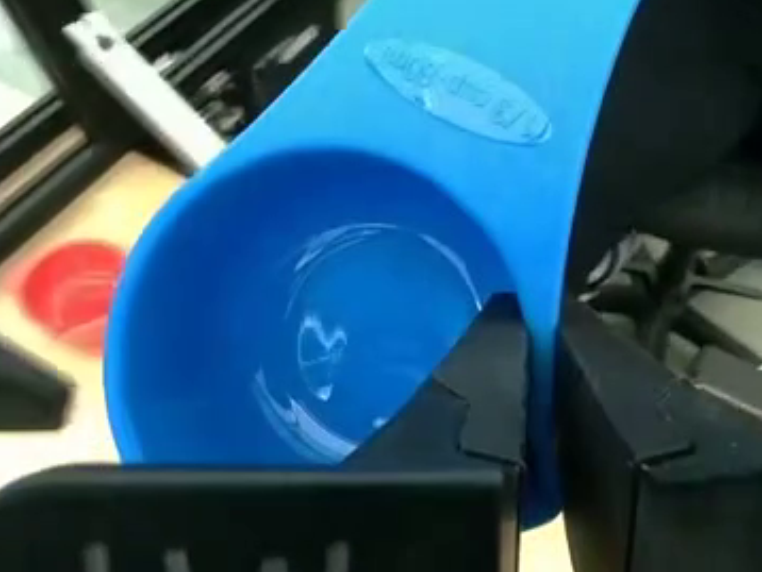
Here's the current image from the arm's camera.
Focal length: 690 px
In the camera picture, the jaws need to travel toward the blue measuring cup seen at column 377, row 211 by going up.
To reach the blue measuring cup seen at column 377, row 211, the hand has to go left.
